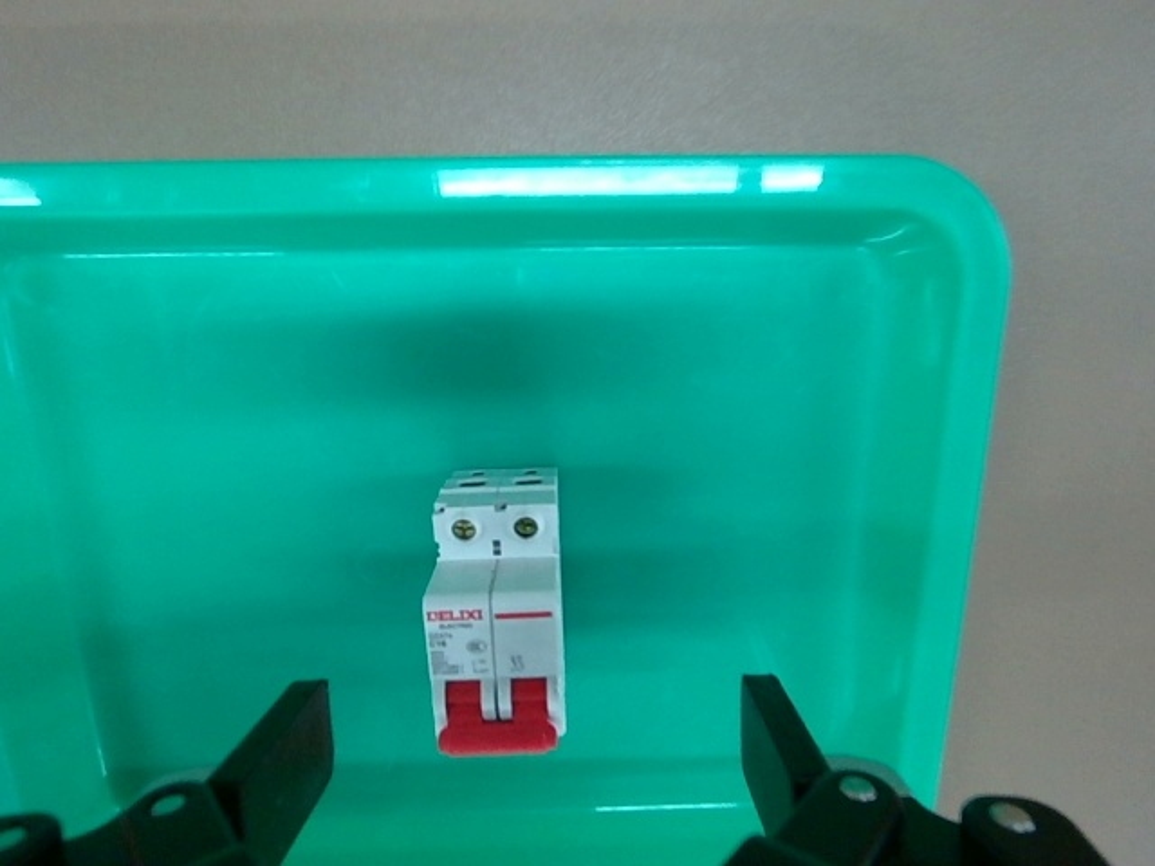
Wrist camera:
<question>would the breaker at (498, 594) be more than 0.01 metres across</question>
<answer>yes</answer>
